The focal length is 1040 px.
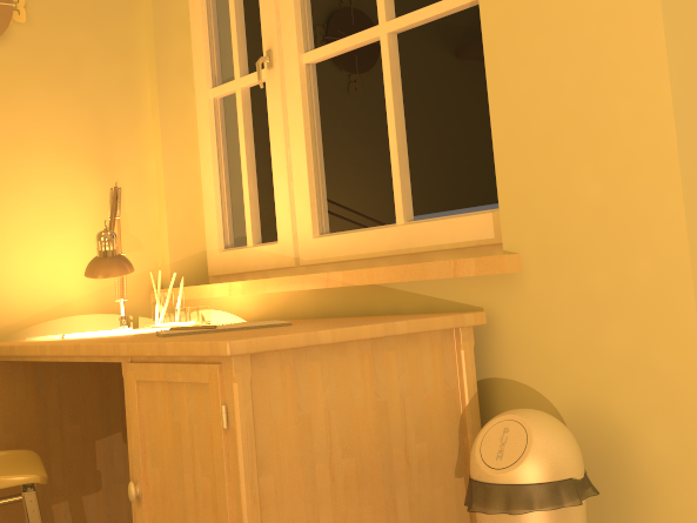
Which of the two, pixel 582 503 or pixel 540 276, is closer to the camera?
pixel 582 503

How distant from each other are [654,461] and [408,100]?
45.4 inches

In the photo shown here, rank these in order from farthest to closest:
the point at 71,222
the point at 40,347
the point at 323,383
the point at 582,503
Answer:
the point at 71,222 → the point at 40,347 → the point at 323,383 → the point at 582,503

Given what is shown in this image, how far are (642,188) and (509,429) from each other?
529 millimetres

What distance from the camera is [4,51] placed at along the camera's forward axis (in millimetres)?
3207

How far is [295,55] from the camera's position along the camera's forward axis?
3078mm

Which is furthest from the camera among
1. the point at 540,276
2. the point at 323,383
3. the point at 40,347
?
the point at 40,347

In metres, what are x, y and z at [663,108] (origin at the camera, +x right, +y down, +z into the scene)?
(0.60, -0.29, 1.98)

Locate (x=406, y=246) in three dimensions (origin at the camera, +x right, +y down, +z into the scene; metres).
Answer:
(0.15, -0.04, 2.75)

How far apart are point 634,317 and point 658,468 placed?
0.29 m

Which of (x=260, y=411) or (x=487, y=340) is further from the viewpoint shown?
(x=487, y=340)

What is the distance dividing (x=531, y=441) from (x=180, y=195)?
6.17 feet

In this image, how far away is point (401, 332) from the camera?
2.16 metres

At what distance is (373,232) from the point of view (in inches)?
112

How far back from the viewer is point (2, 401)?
297 cm

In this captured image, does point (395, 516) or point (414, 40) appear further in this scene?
point (414, 40)

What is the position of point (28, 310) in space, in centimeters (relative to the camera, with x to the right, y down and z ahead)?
(-99, 15, 321)

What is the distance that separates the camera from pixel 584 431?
7.11 feet

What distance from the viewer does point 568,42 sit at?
7.02 ft

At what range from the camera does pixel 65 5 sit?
11.0 ft

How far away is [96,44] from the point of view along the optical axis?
341cm

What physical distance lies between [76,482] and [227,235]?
913 millimetres

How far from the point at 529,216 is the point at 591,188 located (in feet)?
0.57
